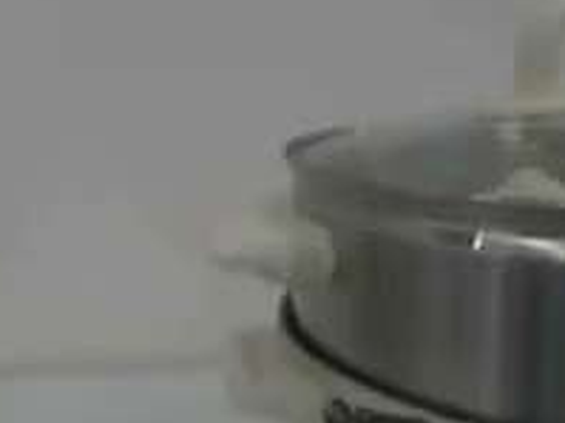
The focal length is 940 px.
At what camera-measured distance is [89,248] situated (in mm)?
706

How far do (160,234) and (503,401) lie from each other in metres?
0.436

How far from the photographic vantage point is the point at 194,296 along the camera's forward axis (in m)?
0.728

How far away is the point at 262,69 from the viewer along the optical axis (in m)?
0.709

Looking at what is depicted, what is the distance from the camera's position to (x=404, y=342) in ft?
1.069

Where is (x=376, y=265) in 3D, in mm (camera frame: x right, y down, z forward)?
(30, 18, 331)

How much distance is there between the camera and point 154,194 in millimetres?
709

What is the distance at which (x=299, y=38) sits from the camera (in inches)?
27.96

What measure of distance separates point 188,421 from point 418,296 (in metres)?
0.361

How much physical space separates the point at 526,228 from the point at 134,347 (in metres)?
0.480

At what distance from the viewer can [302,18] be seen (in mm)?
708

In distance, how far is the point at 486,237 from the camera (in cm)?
30.0

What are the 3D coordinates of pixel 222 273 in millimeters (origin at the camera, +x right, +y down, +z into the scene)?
(-48, 48, 729)

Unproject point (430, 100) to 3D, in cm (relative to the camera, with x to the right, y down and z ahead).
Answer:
(10.7, -8.4, 73.9)

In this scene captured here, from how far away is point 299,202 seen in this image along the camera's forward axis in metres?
0.373

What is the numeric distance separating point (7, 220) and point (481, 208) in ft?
1.546

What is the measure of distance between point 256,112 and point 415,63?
125mm
